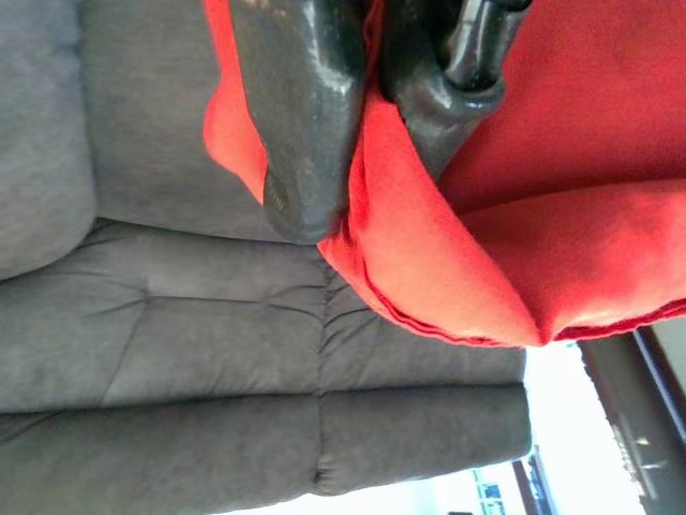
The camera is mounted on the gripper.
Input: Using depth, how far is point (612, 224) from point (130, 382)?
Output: That's roughly 32.6 in.
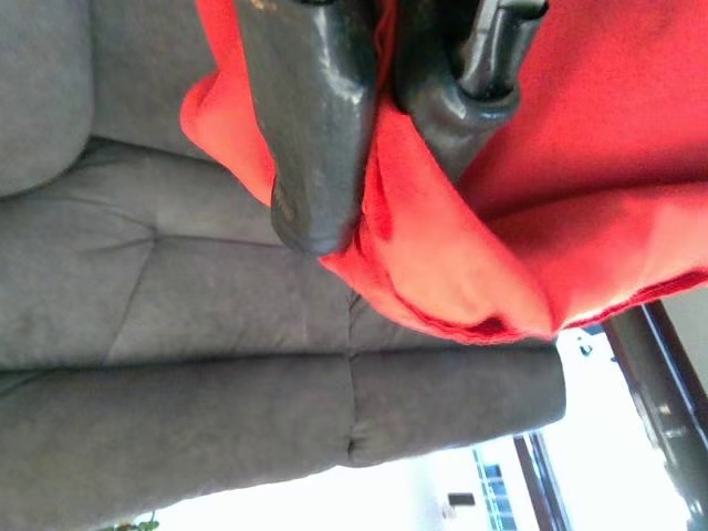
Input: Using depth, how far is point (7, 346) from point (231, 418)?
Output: That's roughly 12.3 in.
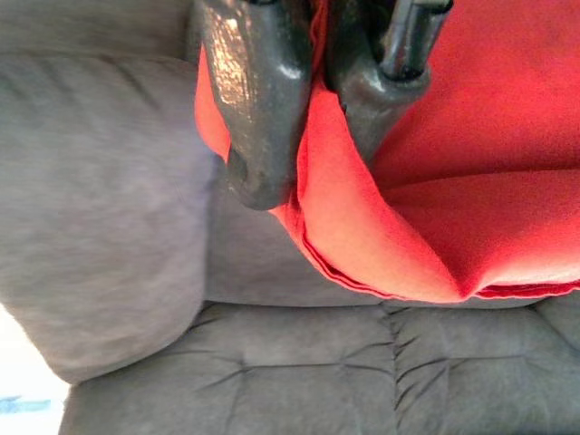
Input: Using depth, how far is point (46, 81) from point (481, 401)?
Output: That's roughly 41.7 in.
